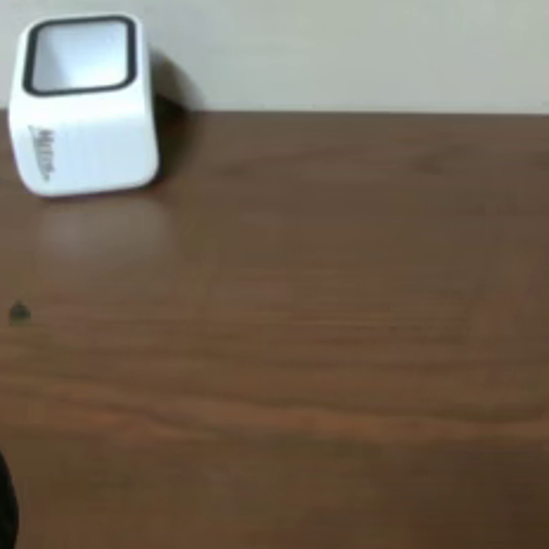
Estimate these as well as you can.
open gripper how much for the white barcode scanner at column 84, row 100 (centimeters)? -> 8.6 centimeters
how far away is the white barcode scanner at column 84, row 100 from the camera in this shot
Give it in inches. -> 18.5 inches
